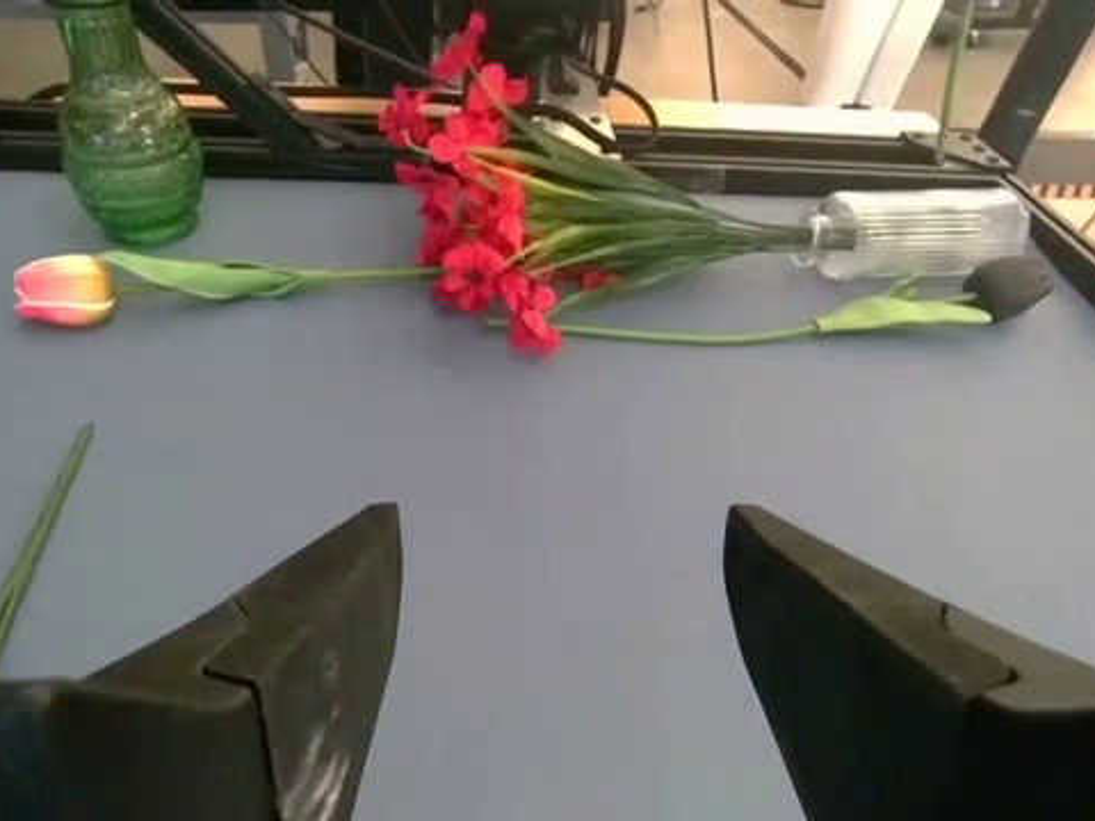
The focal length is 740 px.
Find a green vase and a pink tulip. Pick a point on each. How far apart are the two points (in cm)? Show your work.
Green vase: at (131, 149), depth ≈ 39.5 cm
Pink tulip: at (60, 283), depth ≈ 36.2 cm
Offset across the image ≈ 8.1 cm
Depth offset = 39.5 − 36.2 = 3.3 cm
Straight-line distance = √(offset across the image² + depth offset²) = √(8.1² + 3.3²) = 8.7 cm
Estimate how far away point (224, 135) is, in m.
0.512
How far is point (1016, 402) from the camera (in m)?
0.380
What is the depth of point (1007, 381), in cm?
39.2
